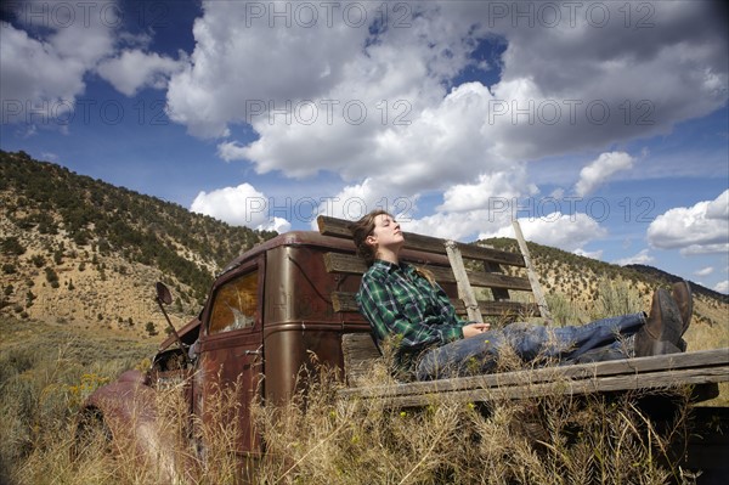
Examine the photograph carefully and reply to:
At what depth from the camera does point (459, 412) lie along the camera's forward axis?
235cm

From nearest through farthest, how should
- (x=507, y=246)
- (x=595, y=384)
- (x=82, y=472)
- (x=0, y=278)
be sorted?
(x=595, y=384), (x=82, y=472), (x=0, y=278), (x=507, y=246)

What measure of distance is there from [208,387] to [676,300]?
3207 millimetres

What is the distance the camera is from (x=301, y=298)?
332 cm

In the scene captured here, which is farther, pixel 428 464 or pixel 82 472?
pixel 82 472

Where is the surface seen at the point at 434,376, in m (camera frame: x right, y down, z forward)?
(0.42, 0.80, 2.88)

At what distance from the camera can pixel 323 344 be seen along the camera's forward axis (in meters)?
3.31

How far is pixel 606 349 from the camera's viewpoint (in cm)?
246

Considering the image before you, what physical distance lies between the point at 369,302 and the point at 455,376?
91 centimetres

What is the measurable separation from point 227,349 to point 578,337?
2.47 meters

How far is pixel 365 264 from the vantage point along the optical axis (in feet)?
12.4

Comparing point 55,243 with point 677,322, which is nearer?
point 677,322

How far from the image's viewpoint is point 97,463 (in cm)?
284

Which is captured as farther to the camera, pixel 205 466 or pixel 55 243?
pixel 55 243

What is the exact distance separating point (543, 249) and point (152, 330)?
1556 inches

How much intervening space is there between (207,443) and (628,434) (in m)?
2.29

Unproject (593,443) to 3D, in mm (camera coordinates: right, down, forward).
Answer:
(1007, 881, 2129)

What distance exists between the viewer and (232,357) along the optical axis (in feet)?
11.8

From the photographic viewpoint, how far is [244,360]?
3.44 m

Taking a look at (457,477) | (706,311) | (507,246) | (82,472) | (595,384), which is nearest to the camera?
(595,384)

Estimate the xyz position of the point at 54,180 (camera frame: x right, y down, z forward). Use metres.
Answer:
(-23.10, -4.61, 36.03)

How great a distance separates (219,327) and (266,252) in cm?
92

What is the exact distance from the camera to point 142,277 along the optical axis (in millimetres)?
29109
